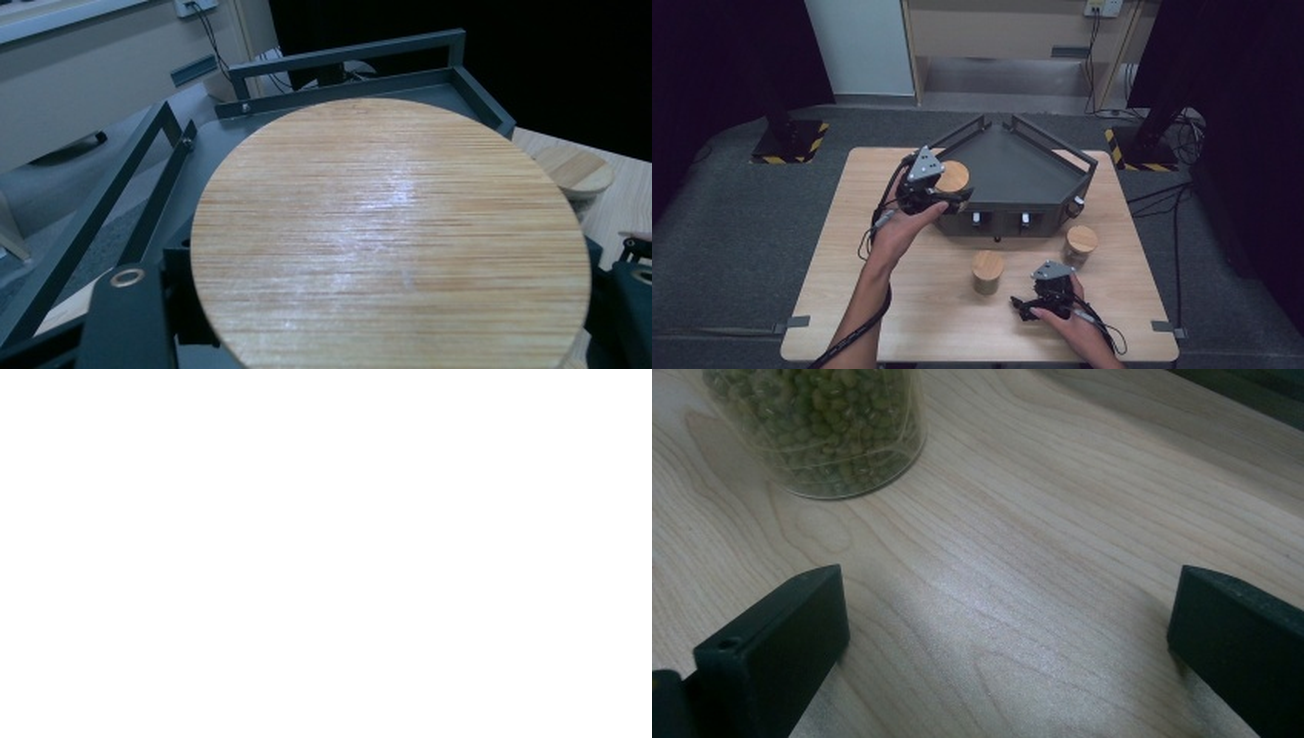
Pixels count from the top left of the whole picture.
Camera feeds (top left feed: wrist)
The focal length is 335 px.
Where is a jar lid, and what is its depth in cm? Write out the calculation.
Location: (579, 171)
Opposite edges: (560, 149), (598, 193)
Span in pixels = √((598 - 560)² + (193 - 149)²) = 58 px
True span ≈ 5.4 cm
Distance from the camera = focal length × true span / span in pixels = 335 × 5.4 / 58 = 31.2 cm
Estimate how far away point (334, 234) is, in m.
0.07
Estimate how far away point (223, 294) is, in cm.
6.1
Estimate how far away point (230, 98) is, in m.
1.98
